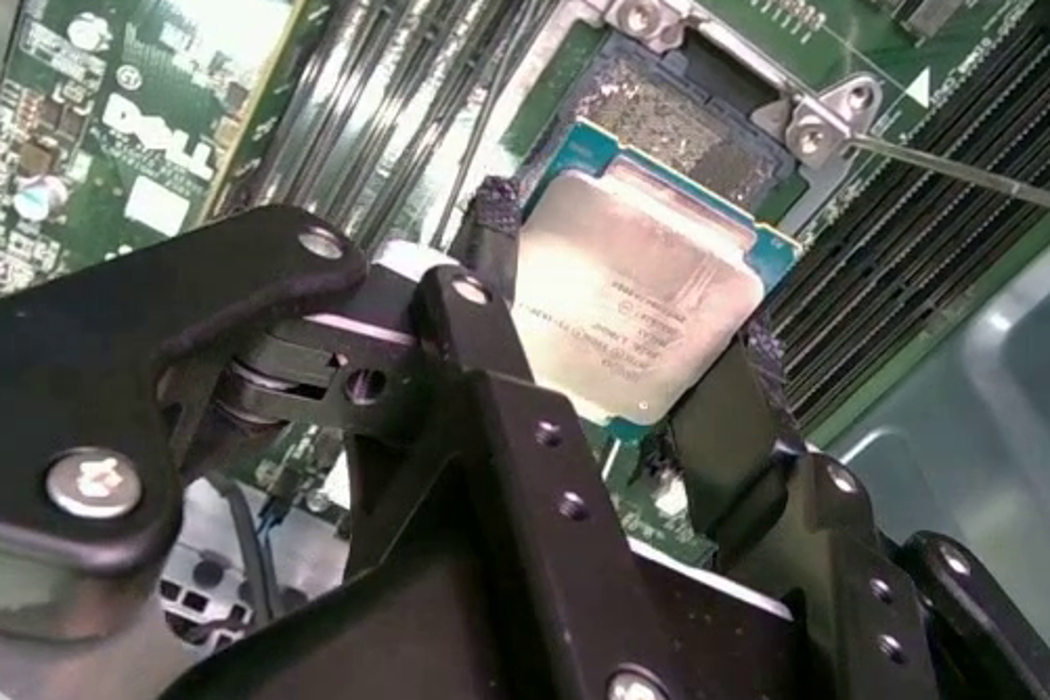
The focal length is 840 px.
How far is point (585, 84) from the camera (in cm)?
17.9
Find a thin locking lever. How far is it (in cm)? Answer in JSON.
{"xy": [981, 177], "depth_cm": 14.2}
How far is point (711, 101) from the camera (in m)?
0.181
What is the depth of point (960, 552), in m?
0.115
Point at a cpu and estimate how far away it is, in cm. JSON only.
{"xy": [661, 265], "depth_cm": 14.0}
